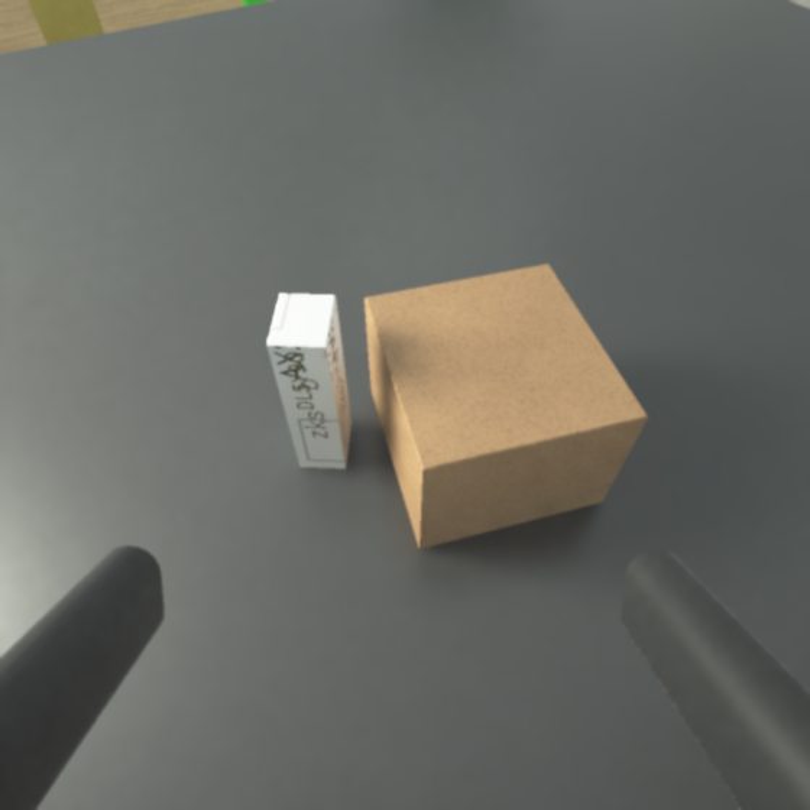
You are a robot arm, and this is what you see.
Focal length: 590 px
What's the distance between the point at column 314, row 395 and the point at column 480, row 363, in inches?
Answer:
4
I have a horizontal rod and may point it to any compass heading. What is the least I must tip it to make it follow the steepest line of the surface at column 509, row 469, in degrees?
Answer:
90
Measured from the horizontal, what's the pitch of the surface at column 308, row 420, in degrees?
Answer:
90
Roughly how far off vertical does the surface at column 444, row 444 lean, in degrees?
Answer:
90
